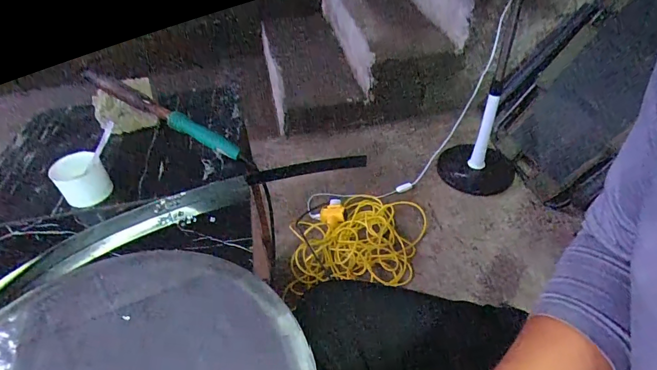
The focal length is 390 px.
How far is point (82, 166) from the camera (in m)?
0.532
